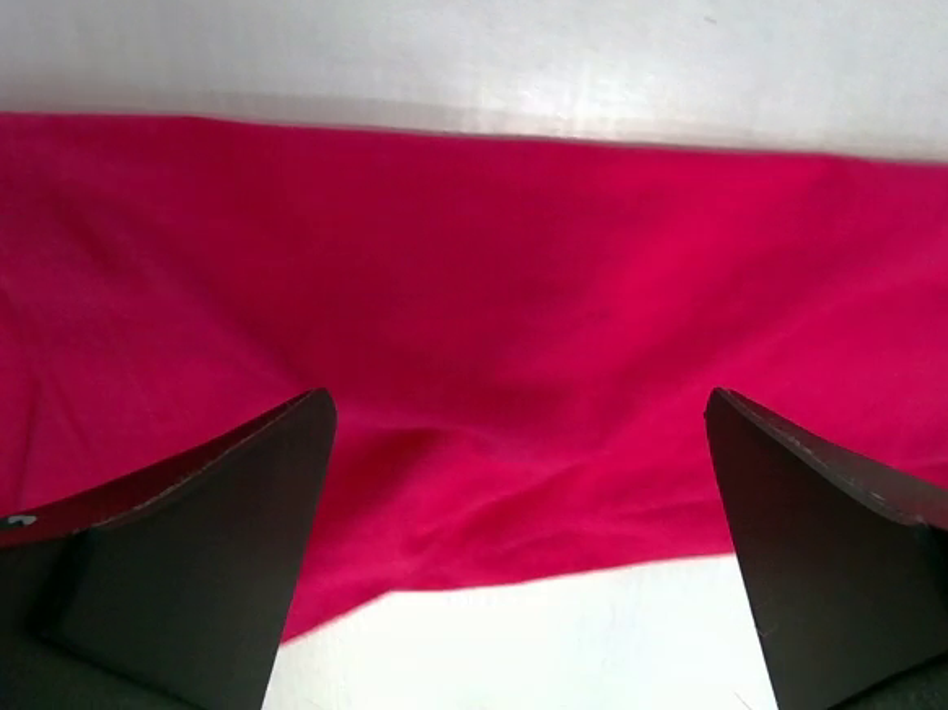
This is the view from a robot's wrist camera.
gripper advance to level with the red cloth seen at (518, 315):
4.7 cm
